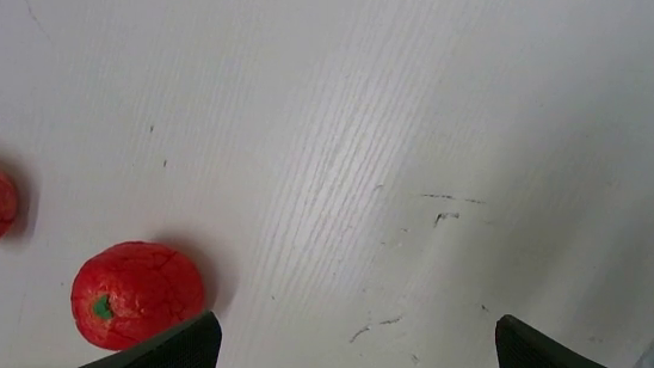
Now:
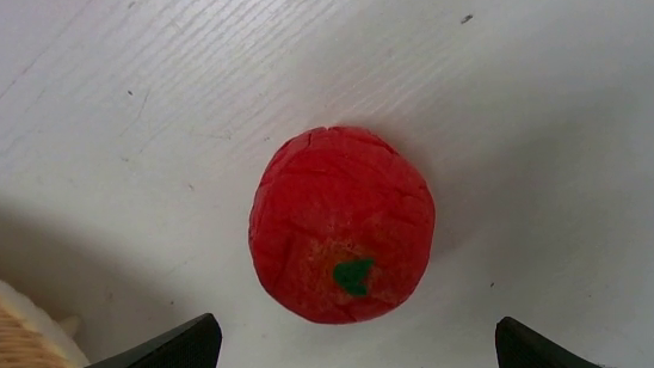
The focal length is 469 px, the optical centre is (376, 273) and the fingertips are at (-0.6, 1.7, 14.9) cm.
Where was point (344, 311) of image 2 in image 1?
[114, 332]
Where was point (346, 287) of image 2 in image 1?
[102, 316]
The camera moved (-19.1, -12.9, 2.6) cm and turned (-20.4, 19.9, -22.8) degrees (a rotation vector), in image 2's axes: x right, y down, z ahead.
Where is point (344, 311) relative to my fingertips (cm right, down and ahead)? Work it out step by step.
In image 1: (114, 332)
Lens distortion: small
Corrected for the turn = (114, 332) rotated by (20.4, -19.9, 22.8) degrees = (-160, -41)
Shift in x = -160 - 344 = -504 px
Pixels from centre = -160 - 376 = -536 px
Depth = (focal length * move right - pixels from centre * move ahead) / shift = (469 * (-19.1) - (-536) * 2.6) / (-504) = (-8957.9 - (-1393.6)) / (-504) = -7564.3 / (-504) = 15.0 cm
Right of the camera = (x - centre x) * depth / focal length = (344 - 376) * 15.0 / 469 = -1.0 cm
Down from the camera = (y - centre y) * depth / focal length = (311 - 273) * 15.0 / 469 = 1.2 cm
Offset = (right, down, depth) - fingertips = (-1.0, 1.2, 15.0) - (-0.6, 1.7, 14.9) = (-0.4, -0.5, 0.1) cm
Between the fingers? yes
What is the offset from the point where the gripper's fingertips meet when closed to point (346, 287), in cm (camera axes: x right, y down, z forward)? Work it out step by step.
In image 1: (102, 316)
Lens distortion: small
Corrected for the turn = (102, 316) rotated by (20.4, -19.9, 22.8) degrees = (-180, -76)
Shift in x = -180 - 346 = -526 px
Pixels from centre = -180 - 376 = -556 px
Depth = (focal length * move right - pixels from centre * move ahead) / shift = (469 * (-19.1) - (-556) * 2.6) / (-526) = (-8957.9 - (-1445.6)) / (-526) = -7512.3 / (-526) = 14.3 cm
Right of the camera = (x - centre x) * depth / focal length = (346 - 376) * 14.3 / 469 = -0.9 cm
Down from the camera = (y - centre y) * depth / focal length = (287 - 273) * 14.3 / 469 = 0.4 cm
Offset = (right, down, depth) - fingertips = (-0.9, 0.4, 14.3) - (-0.6, 1.7, 14.9) = (-0.3, -1.3, -0.6) cm
Between the fingers? maybe
